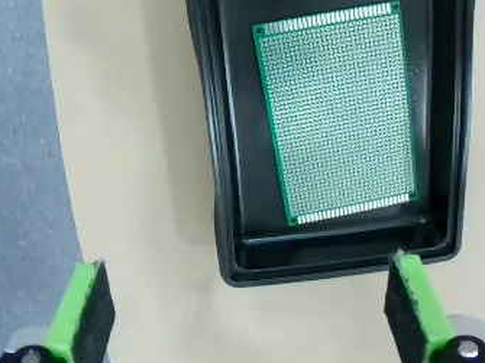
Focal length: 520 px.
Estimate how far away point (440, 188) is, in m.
0.281
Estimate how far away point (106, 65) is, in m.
0.271
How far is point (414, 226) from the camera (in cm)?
30.0
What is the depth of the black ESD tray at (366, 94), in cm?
26.1
